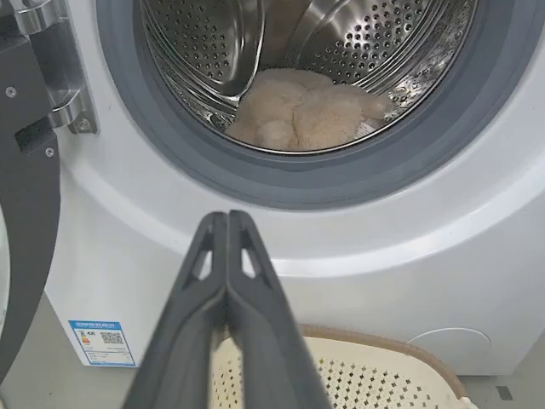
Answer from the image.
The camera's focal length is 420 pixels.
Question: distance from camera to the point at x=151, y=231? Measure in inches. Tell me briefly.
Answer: Roughly 16.9 inches.

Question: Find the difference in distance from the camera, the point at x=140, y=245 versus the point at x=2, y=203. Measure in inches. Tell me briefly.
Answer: It's 5.9 inches deeper.

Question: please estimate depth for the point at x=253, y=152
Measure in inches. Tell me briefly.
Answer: 18.7 inches or so.

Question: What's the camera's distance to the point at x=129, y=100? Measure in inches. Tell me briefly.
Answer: About 13.7 inches from the camera.

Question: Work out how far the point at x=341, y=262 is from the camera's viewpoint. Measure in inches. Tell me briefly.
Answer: About 18.2 inches from the camera.

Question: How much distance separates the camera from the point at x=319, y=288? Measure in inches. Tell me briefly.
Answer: It's roughly 18.6 inches from the lens.

